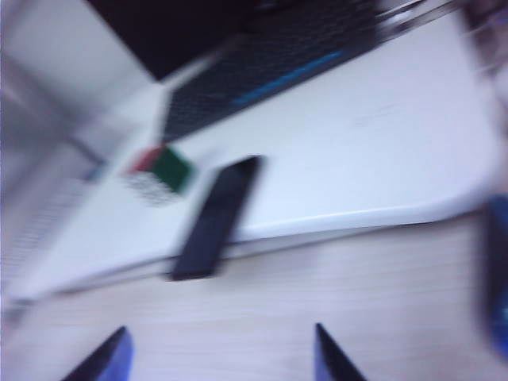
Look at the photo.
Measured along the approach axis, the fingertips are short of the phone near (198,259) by 0.182 m.
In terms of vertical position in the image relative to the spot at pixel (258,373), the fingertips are further up.
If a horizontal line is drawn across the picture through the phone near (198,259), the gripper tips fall below it.
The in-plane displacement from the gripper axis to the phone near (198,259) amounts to 0.049 m to the left and 0.144 m down.
